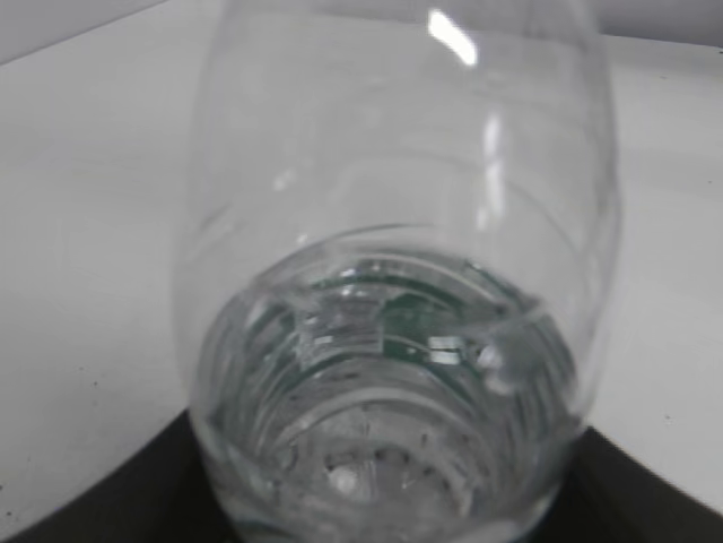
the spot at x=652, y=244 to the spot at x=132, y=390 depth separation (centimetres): 7
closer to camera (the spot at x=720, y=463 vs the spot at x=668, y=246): spot at x=720, y=463
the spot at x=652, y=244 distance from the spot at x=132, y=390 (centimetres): 21
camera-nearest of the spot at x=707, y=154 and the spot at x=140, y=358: spot at x=140, y=358
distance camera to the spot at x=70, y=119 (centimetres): 32
